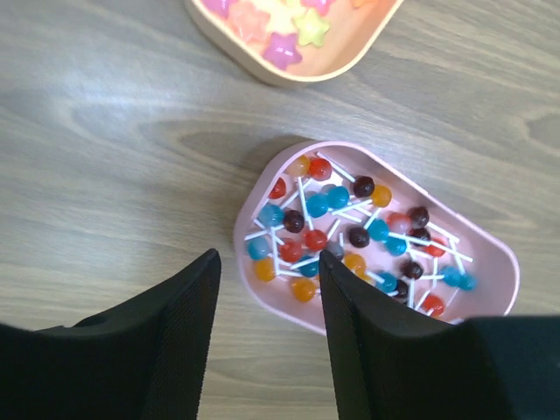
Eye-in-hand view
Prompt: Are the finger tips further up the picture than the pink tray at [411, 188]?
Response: No.

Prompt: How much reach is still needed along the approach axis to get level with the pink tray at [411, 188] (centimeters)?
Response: The pink tray at [411, 188] is 6.9 centimetres ahead.

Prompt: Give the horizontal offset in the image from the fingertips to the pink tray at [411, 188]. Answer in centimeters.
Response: My estimate is 8.8 centimetres right.

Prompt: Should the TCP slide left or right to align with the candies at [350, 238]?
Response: Right!

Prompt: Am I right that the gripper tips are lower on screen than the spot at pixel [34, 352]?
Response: No.

